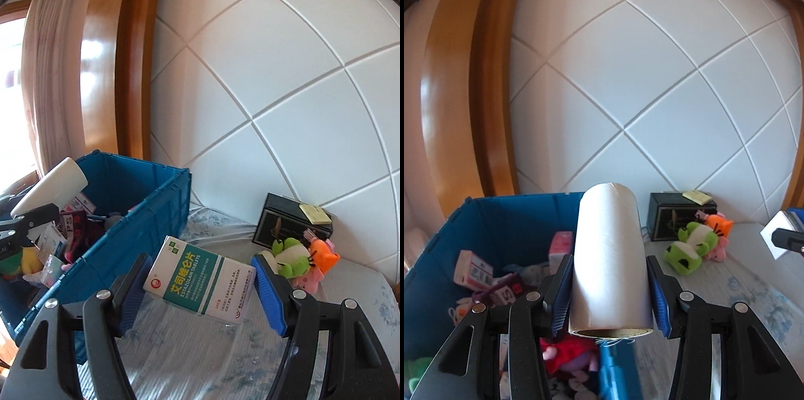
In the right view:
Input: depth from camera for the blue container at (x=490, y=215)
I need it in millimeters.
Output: 514 mm
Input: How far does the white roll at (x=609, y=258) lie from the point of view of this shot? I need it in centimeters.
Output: 9.8 cm
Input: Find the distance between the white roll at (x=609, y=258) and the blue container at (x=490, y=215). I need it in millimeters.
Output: 547 mm
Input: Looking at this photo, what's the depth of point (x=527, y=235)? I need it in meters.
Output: 0.548 m
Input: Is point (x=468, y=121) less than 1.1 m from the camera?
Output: yes
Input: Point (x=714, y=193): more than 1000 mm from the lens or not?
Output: no
